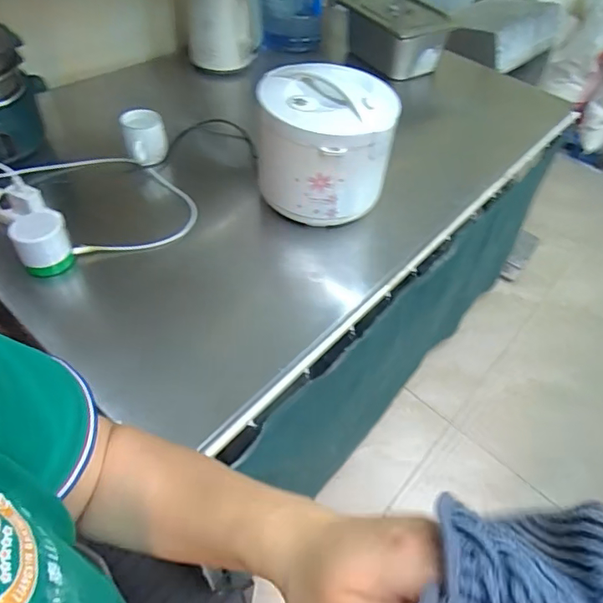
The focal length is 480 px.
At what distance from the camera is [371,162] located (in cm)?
85.7

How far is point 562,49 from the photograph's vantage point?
90.18 inches

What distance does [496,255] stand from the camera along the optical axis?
1494 millimetres

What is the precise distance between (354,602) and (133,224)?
970 mm

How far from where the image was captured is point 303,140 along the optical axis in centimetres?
81.2

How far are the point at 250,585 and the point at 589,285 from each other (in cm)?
169.5

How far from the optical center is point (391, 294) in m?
0.919

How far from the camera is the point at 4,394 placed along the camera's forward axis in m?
0.278

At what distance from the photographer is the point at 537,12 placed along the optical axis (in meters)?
1.752

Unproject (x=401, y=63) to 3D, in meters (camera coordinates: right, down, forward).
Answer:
(0.323, -0.771, 1.472)

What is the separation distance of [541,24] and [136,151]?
64.07 inches

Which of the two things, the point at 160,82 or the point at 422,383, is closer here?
the point at 160,82

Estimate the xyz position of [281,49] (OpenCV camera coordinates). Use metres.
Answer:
(-0.066, -0.877, 1.612)

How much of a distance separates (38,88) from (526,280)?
1764 millimetres

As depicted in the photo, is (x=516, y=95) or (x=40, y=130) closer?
(x=40, y=130)

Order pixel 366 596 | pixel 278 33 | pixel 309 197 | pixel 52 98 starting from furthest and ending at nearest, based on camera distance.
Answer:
1. pixel 278 33
2. pixel 52 98
3. pixel 309 197
4. pixel 366 596

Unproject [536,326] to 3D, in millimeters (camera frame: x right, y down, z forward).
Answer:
(909, 90, 1800)

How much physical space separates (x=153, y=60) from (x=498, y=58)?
1.178 metres

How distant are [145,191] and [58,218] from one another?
0.709ft

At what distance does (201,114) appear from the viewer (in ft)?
4.209

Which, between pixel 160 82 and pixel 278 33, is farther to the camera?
pixel 278 33

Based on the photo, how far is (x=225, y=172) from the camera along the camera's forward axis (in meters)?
1.189

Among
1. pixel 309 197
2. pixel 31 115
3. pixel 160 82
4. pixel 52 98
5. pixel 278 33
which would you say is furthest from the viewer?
pixel 278 33
